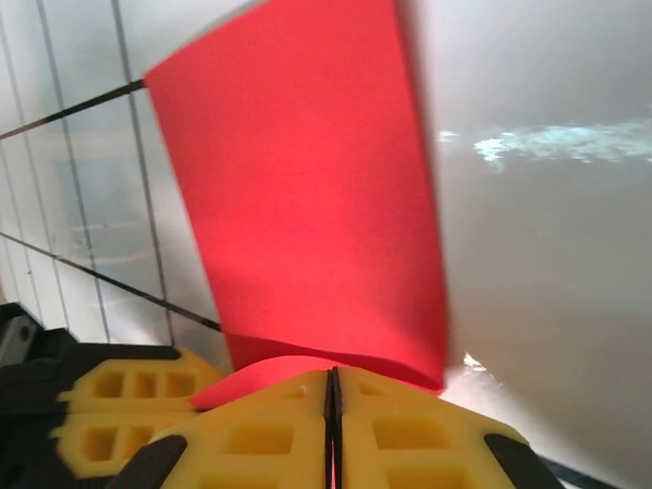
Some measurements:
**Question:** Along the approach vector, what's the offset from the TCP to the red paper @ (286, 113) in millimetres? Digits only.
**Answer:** 50

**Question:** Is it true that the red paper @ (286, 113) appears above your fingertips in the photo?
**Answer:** yes

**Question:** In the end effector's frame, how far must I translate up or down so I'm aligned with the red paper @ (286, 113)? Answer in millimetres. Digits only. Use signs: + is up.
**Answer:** 49

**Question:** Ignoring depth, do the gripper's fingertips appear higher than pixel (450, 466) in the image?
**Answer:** yes

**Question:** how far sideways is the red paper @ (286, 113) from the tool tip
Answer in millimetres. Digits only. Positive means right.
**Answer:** -12

